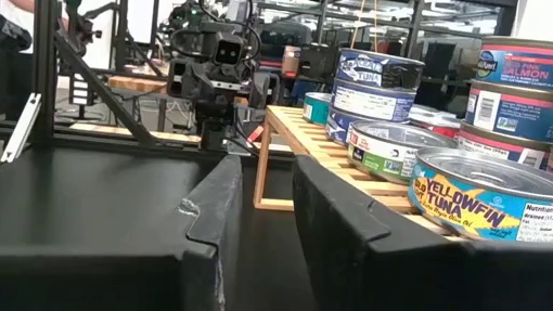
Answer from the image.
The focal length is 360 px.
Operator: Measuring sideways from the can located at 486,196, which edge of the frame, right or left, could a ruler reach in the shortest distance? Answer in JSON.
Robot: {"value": "right"}
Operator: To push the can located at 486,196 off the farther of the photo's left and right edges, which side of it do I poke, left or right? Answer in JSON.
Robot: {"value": "right"}
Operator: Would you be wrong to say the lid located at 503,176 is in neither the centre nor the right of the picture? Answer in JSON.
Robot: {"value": "yes"}
